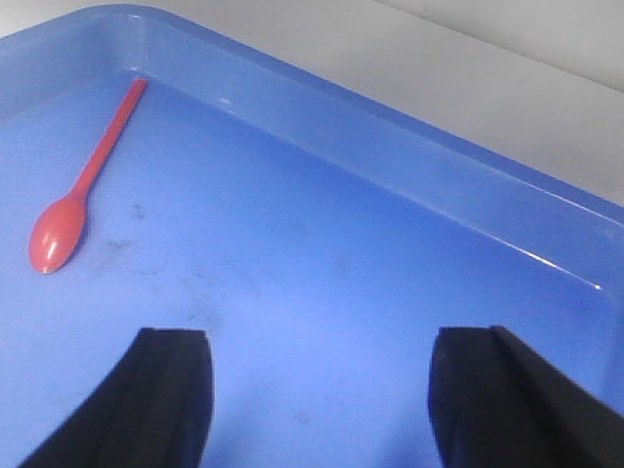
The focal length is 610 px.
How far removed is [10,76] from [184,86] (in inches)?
3.39

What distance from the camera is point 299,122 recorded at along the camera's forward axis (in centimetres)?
31.2

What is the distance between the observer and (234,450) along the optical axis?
203 mm

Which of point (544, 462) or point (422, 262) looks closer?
point (544, 462)

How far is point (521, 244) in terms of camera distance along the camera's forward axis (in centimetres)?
27.8

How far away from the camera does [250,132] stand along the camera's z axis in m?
0.33

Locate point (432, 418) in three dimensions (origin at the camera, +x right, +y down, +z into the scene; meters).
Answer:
(0.022, 0.034, 0.113)

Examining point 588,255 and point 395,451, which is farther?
point 588,255

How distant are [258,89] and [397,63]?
13.9 centimetres

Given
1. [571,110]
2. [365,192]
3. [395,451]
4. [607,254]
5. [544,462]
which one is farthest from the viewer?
[571,110]

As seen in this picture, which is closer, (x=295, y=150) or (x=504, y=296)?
(x=504, y=296)

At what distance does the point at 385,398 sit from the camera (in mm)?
223

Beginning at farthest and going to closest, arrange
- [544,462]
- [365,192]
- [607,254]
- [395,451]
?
[365,192]
[607,254]
[395,451]
[544,462]

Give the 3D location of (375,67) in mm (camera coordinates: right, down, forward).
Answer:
(43, -113, 408)

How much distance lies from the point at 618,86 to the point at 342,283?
11.03 inches

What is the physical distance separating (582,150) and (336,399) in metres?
0.24

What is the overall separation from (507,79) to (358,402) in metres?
0.28

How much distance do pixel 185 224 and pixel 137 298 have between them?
1.82 inches

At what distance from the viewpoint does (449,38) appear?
1.464 feet

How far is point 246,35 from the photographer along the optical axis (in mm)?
413

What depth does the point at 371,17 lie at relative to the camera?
461mm

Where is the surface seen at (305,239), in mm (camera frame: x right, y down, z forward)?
(-3, 3, 277)

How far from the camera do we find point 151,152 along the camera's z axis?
30.8 centimetres
